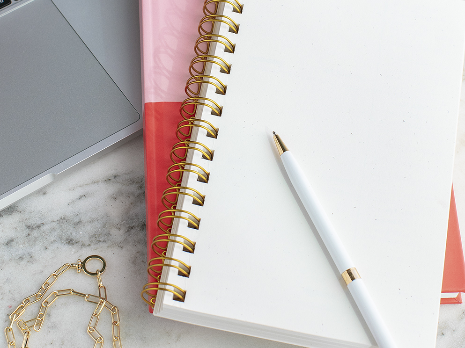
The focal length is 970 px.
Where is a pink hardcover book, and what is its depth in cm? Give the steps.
Pixel: (183, 16)
Opposite edges: (140, 5), (451, 195)
Size in the image = √((451 - 140)² + (195 - 5)²) = 364 px
Real size ≈ 20.3 cm
Depth = focal length × real size / size in the image = 970 × 20.3 / 364 = 54.1 cm
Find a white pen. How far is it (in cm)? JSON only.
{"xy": [343, 261], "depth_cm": 46.7}
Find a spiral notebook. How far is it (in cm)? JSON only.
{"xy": [343, 143], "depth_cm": 49.7}
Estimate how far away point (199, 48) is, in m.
0.527
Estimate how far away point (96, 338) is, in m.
0.485
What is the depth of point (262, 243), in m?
0.472
